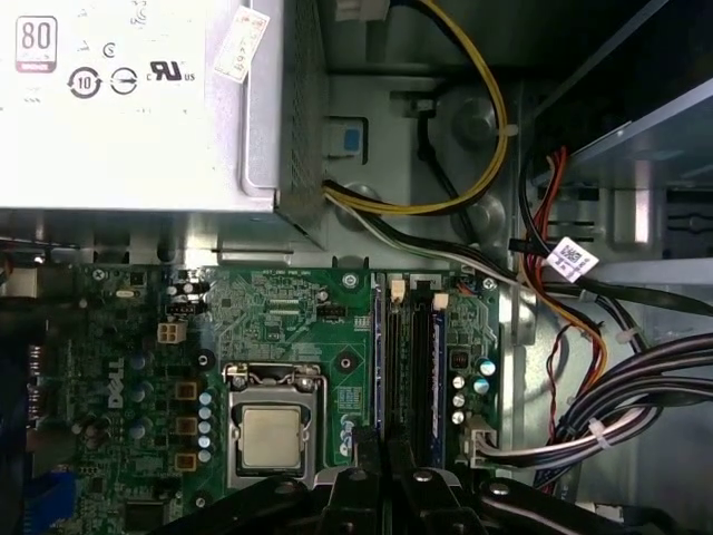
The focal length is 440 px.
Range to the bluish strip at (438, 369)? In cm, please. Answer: 21.6 centimeters
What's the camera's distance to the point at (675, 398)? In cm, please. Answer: 15.8 centimeters
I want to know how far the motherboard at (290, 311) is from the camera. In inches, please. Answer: 9.1 inches
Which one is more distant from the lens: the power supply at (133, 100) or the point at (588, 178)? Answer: The point at (588, 178)
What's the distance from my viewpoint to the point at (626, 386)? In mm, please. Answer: 170 millimeters
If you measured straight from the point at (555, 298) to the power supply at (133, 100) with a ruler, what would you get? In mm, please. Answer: 197 millimeters
